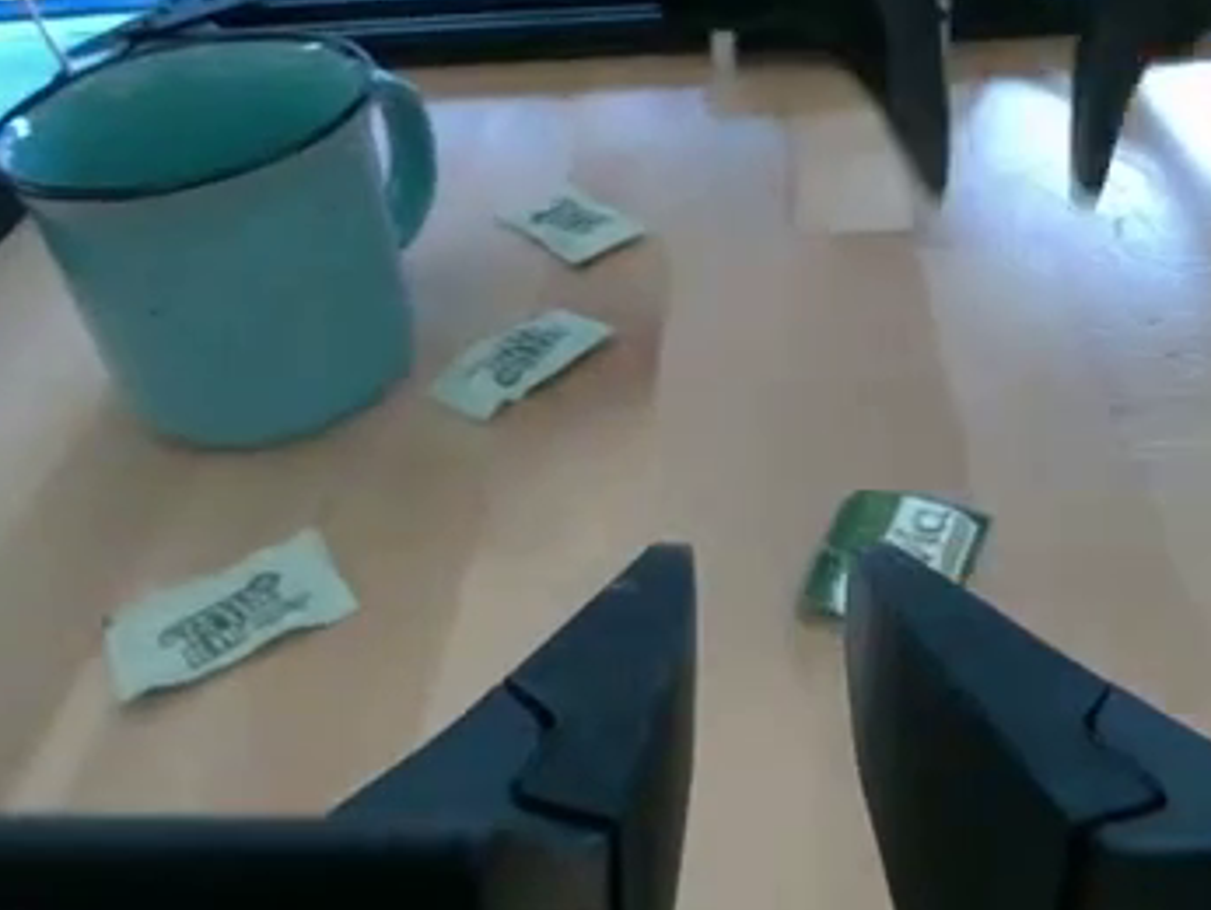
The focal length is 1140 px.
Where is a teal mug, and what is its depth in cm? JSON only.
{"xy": [222, 236], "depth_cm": 30.6}
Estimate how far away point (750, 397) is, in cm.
35.8
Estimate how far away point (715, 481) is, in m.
0.327
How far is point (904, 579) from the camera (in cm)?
9.7
